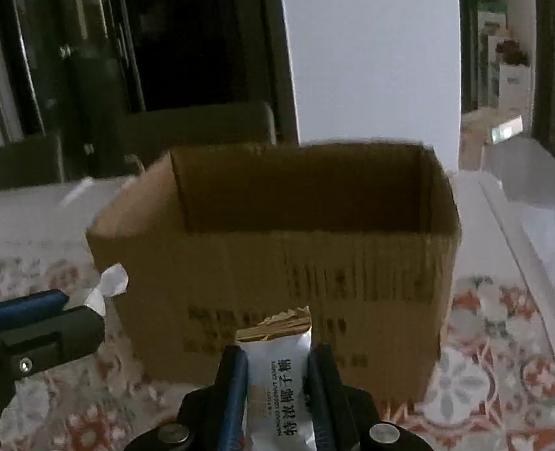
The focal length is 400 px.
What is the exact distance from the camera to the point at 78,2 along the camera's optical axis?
1.433 meters

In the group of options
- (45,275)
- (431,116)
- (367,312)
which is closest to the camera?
(367,312)

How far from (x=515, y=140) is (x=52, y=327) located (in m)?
3.463

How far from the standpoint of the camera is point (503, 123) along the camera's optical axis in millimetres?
1646

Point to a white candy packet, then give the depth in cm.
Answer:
[279, 407], 10.4 cm

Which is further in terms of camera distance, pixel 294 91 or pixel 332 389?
pixel 294 91

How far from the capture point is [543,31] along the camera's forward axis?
7.953 ft

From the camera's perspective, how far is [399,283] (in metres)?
0.204

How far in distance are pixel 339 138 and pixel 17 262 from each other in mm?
1142

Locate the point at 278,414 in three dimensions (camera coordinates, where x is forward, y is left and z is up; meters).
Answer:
(0.103, 0.000, -0.053)

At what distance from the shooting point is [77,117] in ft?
5.704

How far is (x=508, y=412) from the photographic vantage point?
0.238m

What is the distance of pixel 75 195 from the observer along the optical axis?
738 millimetres

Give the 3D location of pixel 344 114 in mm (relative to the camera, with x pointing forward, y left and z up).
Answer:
(1364, -236, 394)

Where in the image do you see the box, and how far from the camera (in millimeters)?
(290,256), 211 millimeters

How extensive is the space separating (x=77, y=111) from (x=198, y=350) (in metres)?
1.831

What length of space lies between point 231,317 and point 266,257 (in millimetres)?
56

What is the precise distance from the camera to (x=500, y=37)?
2.926 metres

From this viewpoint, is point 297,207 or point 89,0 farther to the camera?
point 89,0
